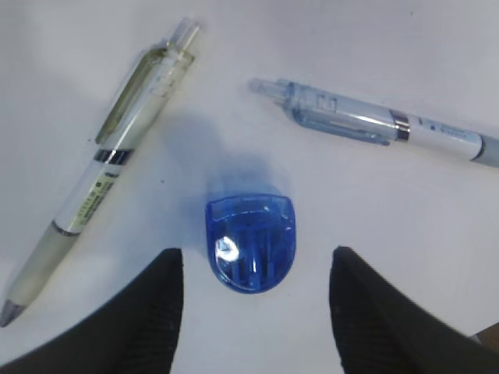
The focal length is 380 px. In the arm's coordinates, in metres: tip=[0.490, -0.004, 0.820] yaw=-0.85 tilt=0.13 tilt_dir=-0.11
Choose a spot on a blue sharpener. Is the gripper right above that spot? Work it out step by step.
Blue sharpener: at (249, 242)
Going straight down, the gripper lands at: (248, 231)
Gap right in the picture: about 0.000 m
Gap up in the picture: about -0.004 m
Picture right, in the arm's axes = (cos(yaw), sin(yaw)) = (cos(-0.85), sin(-0.85)) = (0.660, -0.751)
Picture up, in the arm's axes = (-sin(yaw), cos(yaw)) = (0.751, 0.660)
Move = gap right * picture right + gap up * picture up = 0.000 * (0.660, -0.751) + (-0.004) * (0.751, 0.660) = (-0.003, -0.003) m
New position = tip + move = (0.490, -0.004) + (-0.003, -0.003) = (0.487, -0.007) m
Length of the move = sqrt((-0.003)^2 + (-0.003)^2) = 0.004 m
Lined up (within 0.02 m)? 0.004 < 0.02, so yes
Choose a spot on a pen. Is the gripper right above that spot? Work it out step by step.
Pen: at (102, 173)
Going straight down, the gripper lands at: (248, 231)
Gap right in the picture: about -0.055 m
Gap up in the picture: about 0.024 m
Picture right, in the arm's axes = (cos(yaw), sin(yaw)) = (cos(-0.85), sin(-0.85)) = (0.660, -0.751)
Picture up, in the arm's axes = (-sin(yaw), cos(yaw)) = (0.751, 0.660)
Move = gap right * picture right + gap up * picture up = -0.055 * (0.660, -0.751) + 0.024 * (0.751, 0.660) = (-0.018, 0.057) m
New position = tip + move = (0.490, -0.004) + (-0.018, 0.057) = (0.472, 0.053) m
Length of the move = sqrt((-0.018)^2 + 0.057^2) = 0.060 m
Lined up (within 0.02 m)? 0.060 >= 0.02, so no
